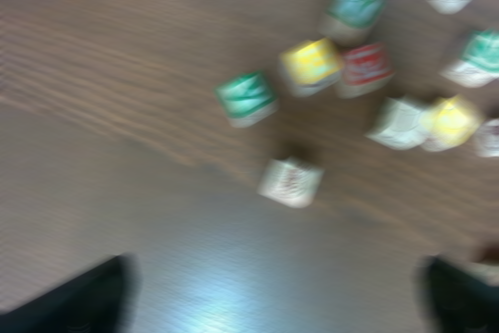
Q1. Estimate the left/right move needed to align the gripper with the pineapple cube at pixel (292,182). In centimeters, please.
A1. 1.5 to the right

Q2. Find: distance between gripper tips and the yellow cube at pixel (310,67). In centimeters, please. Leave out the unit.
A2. 18.8

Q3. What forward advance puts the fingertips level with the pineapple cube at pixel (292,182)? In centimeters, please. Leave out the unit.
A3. 13.3

